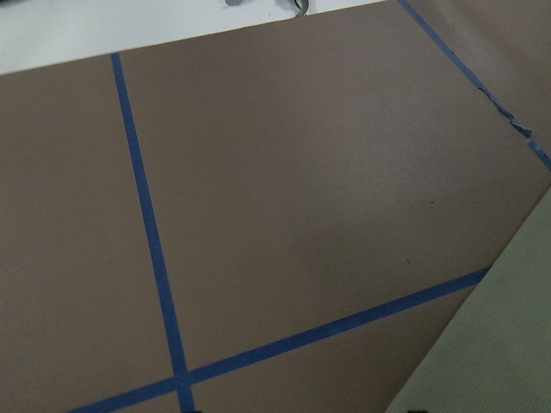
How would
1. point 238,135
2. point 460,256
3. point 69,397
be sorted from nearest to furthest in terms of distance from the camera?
point 69,397
point 460,256
point 238,135

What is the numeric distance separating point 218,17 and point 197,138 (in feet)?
1.279

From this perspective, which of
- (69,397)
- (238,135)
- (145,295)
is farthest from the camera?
(238,135)

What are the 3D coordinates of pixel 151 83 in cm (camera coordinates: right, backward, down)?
(-14.4, -46.5, -14.6)

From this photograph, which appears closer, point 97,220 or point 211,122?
point 97,220

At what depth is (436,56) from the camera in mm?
504

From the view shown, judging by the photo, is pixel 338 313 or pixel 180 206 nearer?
pixel 338 313

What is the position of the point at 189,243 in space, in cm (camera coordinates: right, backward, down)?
(-7.7, -35.7, 3.0)

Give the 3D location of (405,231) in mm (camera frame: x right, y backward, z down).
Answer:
(120, -369, 21)

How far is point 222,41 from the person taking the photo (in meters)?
0.508

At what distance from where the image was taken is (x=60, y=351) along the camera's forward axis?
304mm

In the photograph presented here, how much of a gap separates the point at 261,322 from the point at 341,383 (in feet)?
0.248

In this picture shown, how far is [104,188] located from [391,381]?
0.304 metres

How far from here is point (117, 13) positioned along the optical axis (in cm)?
70.6

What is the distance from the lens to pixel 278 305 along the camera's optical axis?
0.329 m

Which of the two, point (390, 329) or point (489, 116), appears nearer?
point (390, 329)

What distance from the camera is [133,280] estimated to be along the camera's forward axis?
33.6 cm

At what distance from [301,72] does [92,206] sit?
280 millimetres

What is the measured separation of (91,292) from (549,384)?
0.367m

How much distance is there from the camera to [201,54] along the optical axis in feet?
1.621

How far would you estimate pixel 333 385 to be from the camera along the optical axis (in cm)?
29.8

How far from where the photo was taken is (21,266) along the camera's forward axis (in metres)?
0.340

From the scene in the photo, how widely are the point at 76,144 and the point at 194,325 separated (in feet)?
0.762
